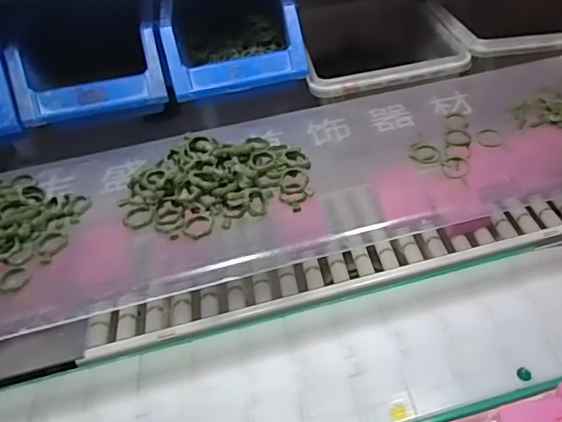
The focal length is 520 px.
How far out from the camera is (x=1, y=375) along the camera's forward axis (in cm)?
46.6

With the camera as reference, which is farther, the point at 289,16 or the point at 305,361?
the point at 289,16

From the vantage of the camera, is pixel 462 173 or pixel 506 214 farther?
pixel 506 214

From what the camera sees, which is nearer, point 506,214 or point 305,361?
point 305,361

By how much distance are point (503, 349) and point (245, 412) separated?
0.633 feet

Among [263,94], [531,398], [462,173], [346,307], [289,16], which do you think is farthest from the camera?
[263,94]

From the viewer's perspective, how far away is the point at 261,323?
1.436ft

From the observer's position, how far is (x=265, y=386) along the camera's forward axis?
396 millimetres

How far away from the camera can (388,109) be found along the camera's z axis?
1.519 feet

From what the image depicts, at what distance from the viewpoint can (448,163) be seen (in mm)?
393

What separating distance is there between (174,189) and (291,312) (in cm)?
13.9

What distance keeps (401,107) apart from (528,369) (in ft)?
0.799

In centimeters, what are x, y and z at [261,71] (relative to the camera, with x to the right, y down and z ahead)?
(-1.5, -12.8, 47.9)

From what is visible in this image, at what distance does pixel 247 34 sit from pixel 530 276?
35.9 centimetres

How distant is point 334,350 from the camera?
1.331 feet

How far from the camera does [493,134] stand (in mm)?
408

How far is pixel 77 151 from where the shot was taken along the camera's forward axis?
701mm

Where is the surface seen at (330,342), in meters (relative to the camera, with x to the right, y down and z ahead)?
(0.041, 0.102, 0.412)

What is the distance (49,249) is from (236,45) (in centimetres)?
25.4

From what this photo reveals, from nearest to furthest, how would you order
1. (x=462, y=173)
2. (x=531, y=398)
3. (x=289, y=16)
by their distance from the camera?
(x=531, y=398) < (x=462, y=173) < (x=289, y=16)

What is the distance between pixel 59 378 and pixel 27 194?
0.143m

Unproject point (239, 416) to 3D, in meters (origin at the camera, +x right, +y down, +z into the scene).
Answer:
(-0.026, 0.143, 0.383)

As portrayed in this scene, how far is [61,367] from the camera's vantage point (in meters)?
0.456
